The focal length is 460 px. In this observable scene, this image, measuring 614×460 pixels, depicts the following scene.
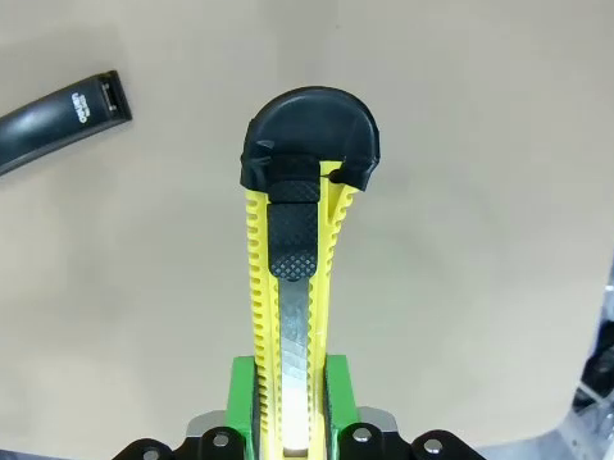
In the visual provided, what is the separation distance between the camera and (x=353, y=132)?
11.1 centimetres

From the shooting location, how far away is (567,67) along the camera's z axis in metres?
0.261

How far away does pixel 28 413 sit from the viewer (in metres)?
0.324

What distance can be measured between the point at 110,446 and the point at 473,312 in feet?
1.022

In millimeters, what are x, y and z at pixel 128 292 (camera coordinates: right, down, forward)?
(-119, 41, 294)

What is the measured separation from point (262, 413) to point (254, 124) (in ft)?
0.285

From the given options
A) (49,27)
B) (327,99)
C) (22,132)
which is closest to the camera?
(327,99)

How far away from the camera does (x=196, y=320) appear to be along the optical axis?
0.303 metres

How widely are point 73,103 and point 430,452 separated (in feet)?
0.747

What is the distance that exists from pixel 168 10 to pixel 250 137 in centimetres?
17.9

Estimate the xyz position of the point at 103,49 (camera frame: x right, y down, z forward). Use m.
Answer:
(-0.119, -0.109, 0.244)

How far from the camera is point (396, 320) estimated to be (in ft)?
1.021

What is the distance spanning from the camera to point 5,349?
30.3cm

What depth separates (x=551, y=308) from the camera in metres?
0.318

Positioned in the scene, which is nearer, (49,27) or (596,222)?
(49,27)

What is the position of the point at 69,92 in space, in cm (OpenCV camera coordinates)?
(-12.4, -7.4, 21.6)

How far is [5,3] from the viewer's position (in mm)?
226

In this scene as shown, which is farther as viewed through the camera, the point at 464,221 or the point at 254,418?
the point at 464,221

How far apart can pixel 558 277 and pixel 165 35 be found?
311 mm

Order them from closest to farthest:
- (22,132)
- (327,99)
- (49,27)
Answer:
(327,99) → (22,132) → (49,27)

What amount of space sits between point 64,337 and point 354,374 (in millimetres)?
215

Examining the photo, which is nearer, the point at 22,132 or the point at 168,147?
the point at 22,132

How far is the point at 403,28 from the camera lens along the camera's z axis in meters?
0.251
